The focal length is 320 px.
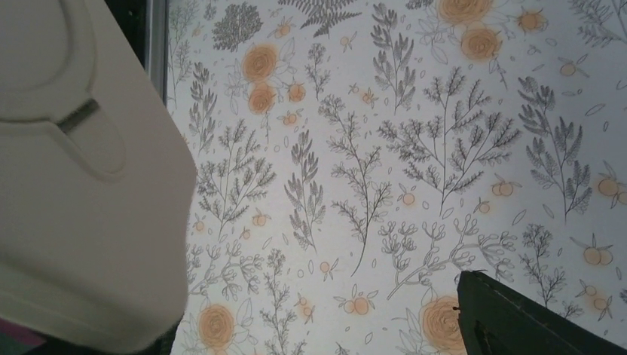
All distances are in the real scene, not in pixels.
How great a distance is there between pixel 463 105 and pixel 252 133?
0.630 ft

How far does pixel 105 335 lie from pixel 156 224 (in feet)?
0.114

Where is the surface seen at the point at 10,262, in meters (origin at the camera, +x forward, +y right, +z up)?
(0.056, -0.053, -0.015)

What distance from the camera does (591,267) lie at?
210mm

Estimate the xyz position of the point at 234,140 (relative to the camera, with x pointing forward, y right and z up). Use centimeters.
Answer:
(32.8, -8.0, 3.7)

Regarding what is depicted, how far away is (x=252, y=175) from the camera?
0.313m

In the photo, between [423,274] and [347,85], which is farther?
[347,85]

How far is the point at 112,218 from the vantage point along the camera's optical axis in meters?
0.079

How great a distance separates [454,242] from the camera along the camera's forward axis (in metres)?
0.242

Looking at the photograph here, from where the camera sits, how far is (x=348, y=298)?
0.261 metres

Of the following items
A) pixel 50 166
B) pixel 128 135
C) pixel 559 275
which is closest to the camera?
pixel 50 166

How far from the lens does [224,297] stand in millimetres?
301

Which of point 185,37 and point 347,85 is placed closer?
point 347,85

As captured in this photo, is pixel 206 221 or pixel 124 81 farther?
pixel 206 221

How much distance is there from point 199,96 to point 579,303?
14.80 inches

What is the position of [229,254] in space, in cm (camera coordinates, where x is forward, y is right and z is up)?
(30.8, -8.0, -7.3)

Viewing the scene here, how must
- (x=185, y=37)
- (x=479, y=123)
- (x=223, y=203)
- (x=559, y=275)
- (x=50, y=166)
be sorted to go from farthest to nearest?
(x=185, y=37)
(x=223, y=203)
(x=479, y=123)
(x=559, y=275)
(x=50, y=166)

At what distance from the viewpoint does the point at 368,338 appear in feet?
0.822

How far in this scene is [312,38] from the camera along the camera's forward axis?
31.7 centimetres

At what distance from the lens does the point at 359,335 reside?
0.253m

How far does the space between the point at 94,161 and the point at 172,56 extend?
35.3 centimetres

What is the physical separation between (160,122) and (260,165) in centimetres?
20.3

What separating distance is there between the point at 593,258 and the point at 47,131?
28.8 centimetres
